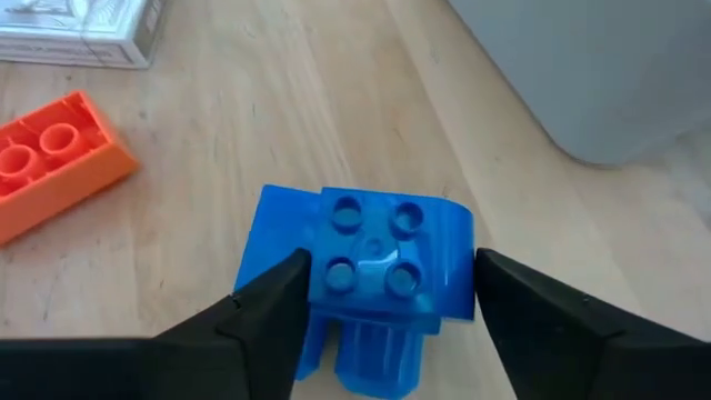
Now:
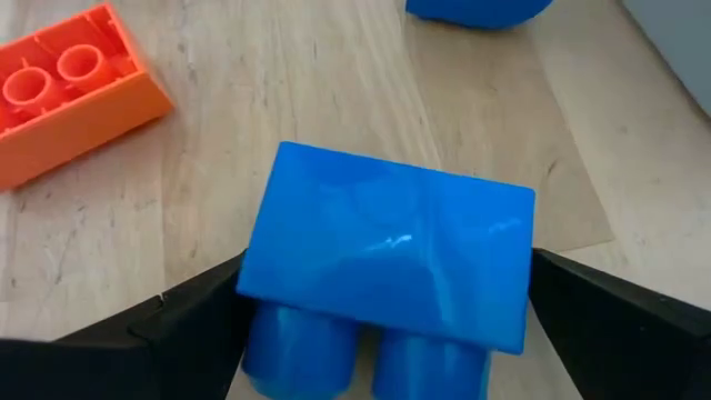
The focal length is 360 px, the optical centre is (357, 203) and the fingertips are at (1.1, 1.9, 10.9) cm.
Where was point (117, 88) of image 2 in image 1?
[91, 157]
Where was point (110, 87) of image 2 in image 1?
[86, 157]
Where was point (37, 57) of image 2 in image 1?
[21, 136]
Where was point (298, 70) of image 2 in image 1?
[240, 127]
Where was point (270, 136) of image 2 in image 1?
[220, 181]
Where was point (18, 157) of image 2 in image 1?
[8, 219]
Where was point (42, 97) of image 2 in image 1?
[28, 169]
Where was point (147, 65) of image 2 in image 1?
[115, 135]
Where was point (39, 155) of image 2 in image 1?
[26, 215]
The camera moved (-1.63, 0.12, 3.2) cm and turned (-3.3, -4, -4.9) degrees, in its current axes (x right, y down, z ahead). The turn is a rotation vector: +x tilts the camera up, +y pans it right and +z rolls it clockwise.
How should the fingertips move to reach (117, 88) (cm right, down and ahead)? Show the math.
Match in image 1: (91, 157)
Lens distortion: small
Corrected for the turn = (91, 157) rotated by (3.3, 4, 4.9) degrees = (131, 118)
Shift in y = 118 - 88 = 30 px
Pixels from centre = 118 - 203 = -85 px
Depth = (focal length * move down - pixels from centre * move ahead) / shift = (360 * 0.12 - (-85) * 3.2) / 30 = (43.2 - (-272)) / 30 = 315.2 / 30 = 10.5 cm
Right of the camera = (x - centre x) * depth / focal length = (117 - 357) * 10.5 / 360 = -7.0 cm
Down from the camera = (y - centre y) * depth / focal length = (88 - 203) * 10.5 / 360 = -3.4 cm
From the fingertips = (right, down, depth) - fingertips = (-7.0, -3.4, 10.5) - (1.1, 1.9, 10.9) = (-8.1, -5.3, -0.4) cm
Between the fingers? no
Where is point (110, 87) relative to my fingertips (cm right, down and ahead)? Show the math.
Match in image 1: (86, 157)
Lens distortion: small
Corrected for the turn = (86, 157) rotated by (3.3, 4, 4.9) degrees = (126, 117)
Shift in y = 117 - 87 = 30 px
Pixels from centre = 117 - 203 = -86 px
Depth = (focal length * move down - pixels from centre * move ahead) / shift = (360 * 0.12 - (-86) * 3.2) / 30 = (43.2 - (-275.2)) / 30 = 318.4 / 30 = 10.6 cm
Right of the camera ~ -7.4 cm
Down from the camera ~ -3.5 cm
From the fingertips = (right, down, depth) - fingertips = (-7.4, -3.5, 10.6) - (1.1, 1.9, 10.9) = (-8.5, -5.4, -0.3) cm
Between the fingers? no
